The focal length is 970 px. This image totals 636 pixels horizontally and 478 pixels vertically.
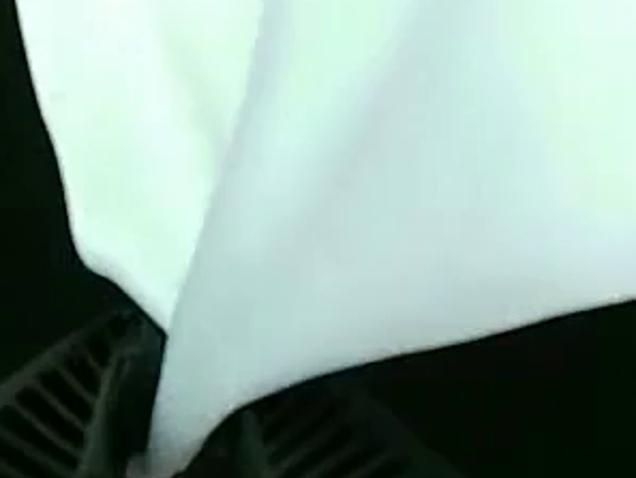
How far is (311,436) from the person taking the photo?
0.349ft

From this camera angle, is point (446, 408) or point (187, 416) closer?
point (187, 416)

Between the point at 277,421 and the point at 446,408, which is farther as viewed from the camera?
the point at 446,408

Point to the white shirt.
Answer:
(461, 39)

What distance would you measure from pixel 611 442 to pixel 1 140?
0.514 ft

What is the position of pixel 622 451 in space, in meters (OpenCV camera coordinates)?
(0.073, 0.051, 0.241)

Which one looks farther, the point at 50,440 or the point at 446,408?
the point at 446,408

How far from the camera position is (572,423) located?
9.26 inches

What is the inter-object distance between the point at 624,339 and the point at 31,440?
15.5 centimetres

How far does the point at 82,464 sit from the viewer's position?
0.10m

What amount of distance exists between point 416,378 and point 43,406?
13.1 cm

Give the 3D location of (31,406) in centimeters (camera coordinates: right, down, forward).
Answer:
(-3.2, 1.8, 10.7)

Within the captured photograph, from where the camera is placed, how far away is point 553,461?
24.2cm

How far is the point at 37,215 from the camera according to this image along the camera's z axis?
194 millimetres

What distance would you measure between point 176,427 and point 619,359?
0.14 m

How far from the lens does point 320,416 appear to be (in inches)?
4.32

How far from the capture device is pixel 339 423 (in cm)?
10.8

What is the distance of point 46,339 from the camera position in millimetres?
210
